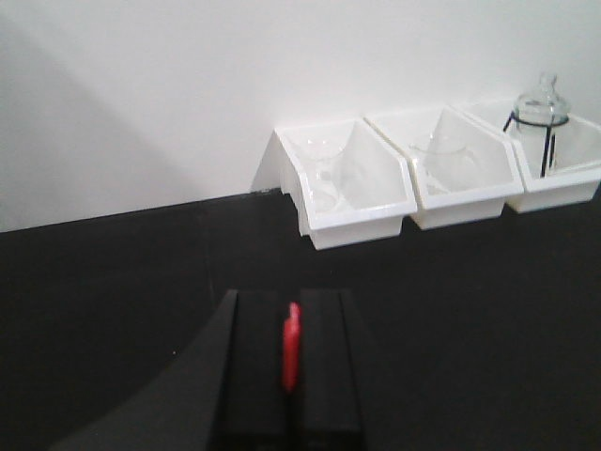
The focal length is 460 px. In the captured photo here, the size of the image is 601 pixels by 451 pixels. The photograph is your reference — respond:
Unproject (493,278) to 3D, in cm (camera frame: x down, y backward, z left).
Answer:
(9.5, -59.0, -25.7)

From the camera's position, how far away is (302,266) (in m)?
0.631

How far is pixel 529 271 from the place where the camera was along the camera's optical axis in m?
0.599

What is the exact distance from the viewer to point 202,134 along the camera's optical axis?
75.2 centimetres

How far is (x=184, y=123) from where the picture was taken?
0.737 m

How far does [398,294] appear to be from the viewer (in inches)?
22.56

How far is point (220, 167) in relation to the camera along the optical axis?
78.8cm

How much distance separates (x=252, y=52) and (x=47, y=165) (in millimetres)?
359

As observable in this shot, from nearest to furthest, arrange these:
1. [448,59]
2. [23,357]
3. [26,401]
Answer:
[26,401]
[23,357]
[448,59]

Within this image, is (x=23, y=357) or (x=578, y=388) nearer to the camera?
(x=578, y=388)

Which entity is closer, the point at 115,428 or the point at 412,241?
the point at 115,428

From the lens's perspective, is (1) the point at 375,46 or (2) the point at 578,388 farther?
(1) the point at 375,46

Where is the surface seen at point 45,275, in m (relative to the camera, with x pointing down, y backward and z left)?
(0.100, -0.646, 0.339)

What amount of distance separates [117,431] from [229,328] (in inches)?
1.35

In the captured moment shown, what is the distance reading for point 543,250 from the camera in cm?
63.3

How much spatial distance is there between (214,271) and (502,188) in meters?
0.421

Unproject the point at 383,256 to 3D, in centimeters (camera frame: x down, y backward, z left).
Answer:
(7.2, -64.0, -12.9)

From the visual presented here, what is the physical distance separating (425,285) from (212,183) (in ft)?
1.300

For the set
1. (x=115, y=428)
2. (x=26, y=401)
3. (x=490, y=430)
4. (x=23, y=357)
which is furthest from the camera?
(x=23, y=357)

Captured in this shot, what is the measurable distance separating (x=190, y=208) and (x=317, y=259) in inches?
10.28

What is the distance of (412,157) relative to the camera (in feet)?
2.145

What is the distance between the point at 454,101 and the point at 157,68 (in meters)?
0.511

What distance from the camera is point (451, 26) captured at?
2.501 feet
